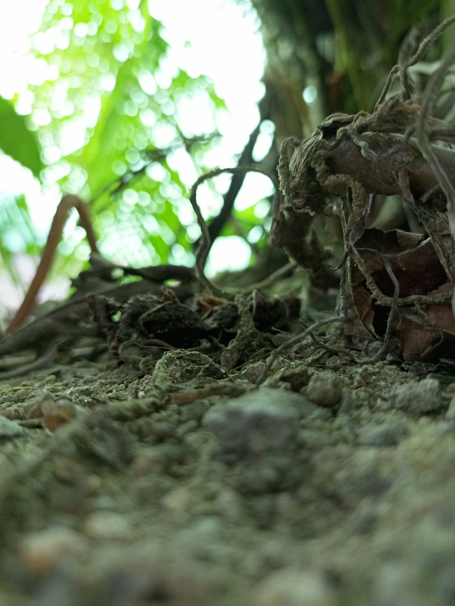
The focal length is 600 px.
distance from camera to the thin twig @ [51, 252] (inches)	11
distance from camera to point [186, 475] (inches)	4
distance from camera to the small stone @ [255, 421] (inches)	5
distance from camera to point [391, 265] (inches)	6
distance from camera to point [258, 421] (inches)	5
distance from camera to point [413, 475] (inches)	4
